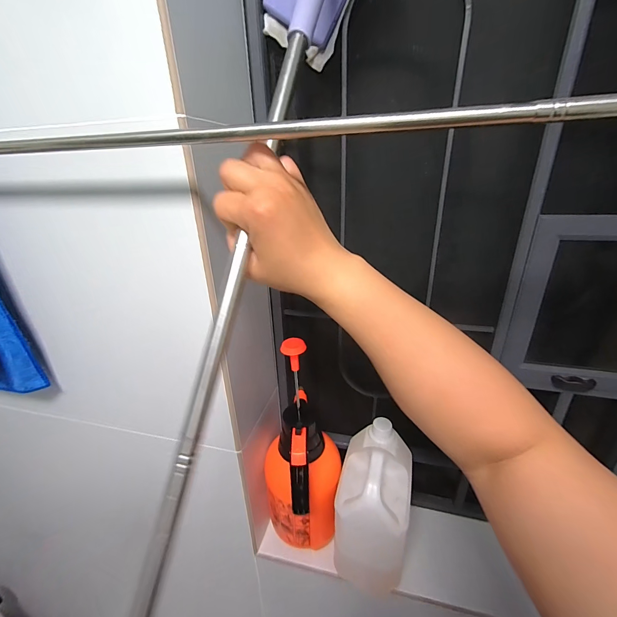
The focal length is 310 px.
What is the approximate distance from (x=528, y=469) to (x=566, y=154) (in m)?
0.499

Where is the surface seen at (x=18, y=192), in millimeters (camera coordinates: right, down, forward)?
(-346, -138, 373)

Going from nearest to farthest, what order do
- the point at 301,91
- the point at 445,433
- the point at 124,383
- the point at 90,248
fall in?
1. the point at 445,433
2. the point at 301,91
3. the point at 90,248
4. the point at 124,383

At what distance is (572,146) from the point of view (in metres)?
0.472

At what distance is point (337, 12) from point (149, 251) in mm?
417

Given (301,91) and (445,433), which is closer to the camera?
(445,433)

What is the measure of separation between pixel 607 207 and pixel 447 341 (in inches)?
17.99

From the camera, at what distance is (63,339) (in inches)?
17.37

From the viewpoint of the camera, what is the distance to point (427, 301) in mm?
428

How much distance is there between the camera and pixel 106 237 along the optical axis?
47.5cm

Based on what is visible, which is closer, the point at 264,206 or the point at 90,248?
the point at 264,206

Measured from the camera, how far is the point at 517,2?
0.317 metres

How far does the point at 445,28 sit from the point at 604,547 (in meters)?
0.469

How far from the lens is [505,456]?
23.0cm

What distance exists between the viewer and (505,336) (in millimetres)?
409

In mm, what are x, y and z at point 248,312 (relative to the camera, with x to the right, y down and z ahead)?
(-88, 5, 458)

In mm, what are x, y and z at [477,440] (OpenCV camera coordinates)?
(129, 101, 239)

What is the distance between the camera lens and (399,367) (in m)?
0.251

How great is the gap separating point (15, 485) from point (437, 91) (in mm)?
1412

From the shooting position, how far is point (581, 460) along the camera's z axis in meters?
0.221

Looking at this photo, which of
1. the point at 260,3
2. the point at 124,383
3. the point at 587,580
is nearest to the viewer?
the point at 587,580

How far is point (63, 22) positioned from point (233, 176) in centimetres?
110.9

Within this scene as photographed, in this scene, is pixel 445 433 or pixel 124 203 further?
pixel 124 203
